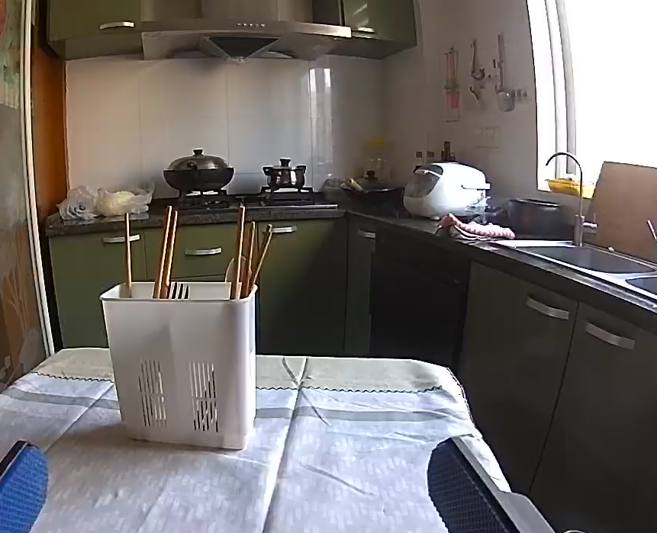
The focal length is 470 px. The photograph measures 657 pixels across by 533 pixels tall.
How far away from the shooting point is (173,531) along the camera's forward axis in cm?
31.2

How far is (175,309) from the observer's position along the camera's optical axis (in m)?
0.396

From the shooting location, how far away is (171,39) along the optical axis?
1.854 m

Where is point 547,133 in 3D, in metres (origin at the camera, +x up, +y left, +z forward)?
(0.519, -0.862, 1.636)

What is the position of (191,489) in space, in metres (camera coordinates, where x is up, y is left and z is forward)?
(-0.195, 0.115, 0.367)

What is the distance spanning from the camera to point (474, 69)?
6.270 feet

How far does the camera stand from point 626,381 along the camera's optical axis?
73.7cm

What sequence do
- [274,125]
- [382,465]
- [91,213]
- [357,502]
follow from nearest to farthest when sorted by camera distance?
1. [357,502]
2. [382,465]
3. [91,213]
4. [274,125]

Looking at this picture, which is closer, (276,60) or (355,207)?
(355,207)

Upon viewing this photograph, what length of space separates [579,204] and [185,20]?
65.85 inches

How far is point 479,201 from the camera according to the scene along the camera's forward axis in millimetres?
1732

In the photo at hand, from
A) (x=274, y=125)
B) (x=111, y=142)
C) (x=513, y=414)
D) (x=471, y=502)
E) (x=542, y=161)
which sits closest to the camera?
(x=471, y=502)

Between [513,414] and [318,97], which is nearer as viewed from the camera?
[513,414]

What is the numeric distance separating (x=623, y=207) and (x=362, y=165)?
1565 mm

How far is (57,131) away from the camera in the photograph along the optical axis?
1945 mm

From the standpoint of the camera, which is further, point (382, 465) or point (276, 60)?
point (276, 60)

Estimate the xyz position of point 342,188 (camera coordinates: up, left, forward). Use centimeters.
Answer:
(40.4, -7.8, 244.1)

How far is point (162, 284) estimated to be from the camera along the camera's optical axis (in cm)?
44.9

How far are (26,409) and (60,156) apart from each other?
1.924 m

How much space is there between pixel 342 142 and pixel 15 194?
5.570ft

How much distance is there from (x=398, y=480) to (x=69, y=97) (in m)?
2.368

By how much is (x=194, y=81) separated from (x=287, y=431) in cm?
217.2

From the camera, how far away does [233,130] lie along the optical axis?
233.6cm
